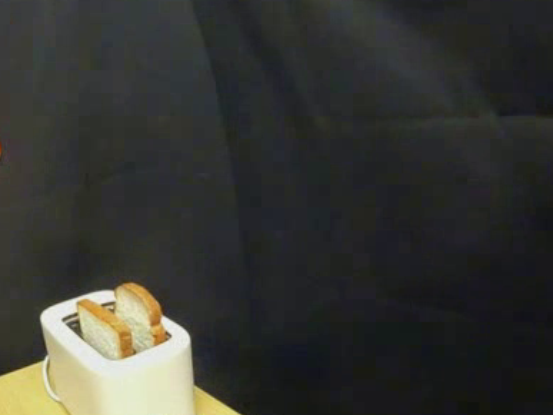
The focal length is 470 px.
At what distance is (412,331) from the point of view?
84.4 cm

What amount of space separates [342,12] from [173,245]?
2.166 feet

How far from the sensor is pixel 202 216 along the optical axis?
105.3cm

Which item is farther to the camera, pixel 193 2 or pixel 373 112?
pixel 193 2

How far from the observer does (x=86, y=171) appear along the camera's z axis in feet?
2.678

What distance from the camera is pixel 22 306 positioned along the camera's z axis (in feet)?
2.450

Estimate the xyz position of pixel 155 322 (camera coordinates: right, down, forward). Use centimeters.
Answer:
(-12.5, 14.0, 46.8)

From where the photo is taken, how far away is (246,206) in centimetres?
103.1

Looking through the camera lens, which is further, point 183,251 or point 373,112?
point 183,251

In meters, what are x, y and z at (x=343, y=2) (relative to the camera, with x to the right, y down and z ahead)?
(0.175, -0.415, 0.792)

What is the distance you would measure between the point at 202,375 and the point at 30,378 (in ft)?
1.699

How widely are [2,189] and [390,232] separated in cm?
71.4

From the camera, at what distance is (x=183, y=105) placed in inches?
38.79

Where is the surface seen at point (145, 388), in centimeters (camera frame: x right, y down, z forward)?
(-12.2, 21.4, 43.5)

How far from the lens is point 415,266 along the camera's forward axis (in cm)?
82.9

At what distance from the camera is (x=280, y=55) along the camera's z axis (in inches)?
35.32

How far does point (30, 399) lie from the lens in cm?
56.8

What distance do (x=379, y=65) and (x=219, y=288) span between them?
683 mm

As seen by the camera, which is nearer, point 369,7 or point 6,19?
point 6,19

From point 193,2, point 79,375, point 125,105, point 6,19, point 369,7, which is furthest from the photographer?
point 193,2

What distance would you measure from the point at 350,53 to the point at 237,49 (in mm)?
269

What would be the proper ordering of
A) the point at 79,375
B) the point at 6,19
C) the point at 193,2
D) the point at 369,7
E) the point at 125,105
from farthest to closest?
1. the point at 193,2
2. the point at 125,105
3. the point at 369,7
4. the point at 6,19
5. the point at 79,375

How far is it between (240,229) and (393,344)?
460mm
